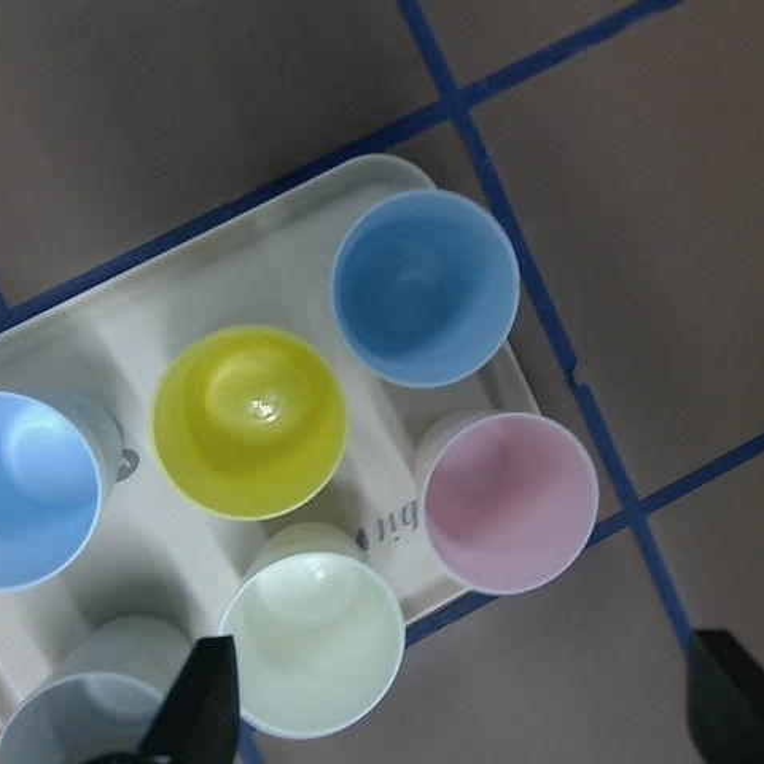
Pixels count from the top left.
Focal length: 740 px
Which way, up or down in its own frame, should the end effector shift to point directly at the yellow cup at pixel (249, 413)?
up
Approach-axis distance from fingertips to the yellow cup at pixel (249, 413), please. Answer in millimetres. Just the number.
197
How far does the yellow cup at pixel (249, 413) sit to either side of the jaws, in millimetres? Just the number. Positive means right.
-87
